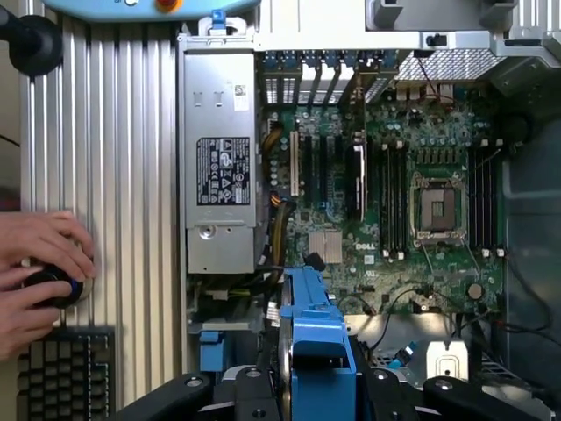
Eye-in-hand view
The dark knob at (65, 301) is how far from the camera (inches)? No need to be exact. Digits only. 18
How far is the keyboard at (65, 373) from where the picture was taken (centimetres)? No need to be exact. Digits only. 46
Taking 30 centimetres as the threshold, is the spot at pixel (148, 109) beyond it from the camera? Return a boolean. true
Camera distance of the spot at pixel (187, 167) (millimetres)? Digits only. 327
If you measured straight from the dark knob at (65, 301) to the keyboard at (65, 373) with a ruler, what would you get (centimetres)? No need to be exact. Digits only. 10
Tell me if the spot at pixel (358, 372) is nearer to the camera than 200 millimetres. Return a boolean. true
